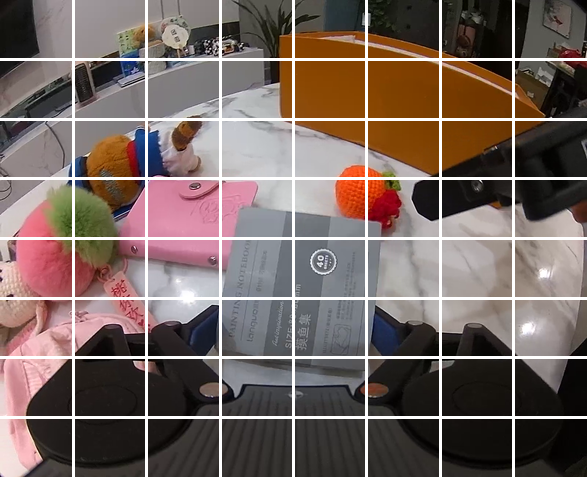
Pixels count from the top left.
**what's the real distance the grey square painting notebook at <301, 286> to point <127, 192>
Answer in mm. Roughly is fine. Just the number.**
187

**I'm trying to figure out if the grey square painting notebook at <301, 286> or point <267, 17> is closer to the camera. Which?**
grey square painting notebook at <301, 286>

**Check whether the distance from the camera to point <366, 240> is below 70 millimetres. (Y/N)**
N

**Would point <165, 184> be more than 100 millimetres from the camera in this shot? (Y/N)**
Y

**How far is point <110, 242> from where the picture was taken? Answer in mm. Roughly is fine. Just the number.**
166

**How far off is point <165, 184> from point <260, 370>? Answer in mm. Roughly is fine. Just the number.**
166

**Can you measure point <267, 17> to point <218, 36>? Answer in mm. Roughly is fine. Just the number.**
334

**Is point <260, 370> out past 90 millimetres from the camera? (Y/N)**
Y

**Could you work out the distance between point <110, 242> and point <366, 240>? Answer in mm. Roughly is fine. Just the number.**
173

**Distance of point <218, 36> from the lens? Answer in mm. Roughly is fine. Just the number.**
1307

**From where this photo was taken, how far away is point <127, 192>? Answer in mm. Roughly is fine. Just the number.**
212

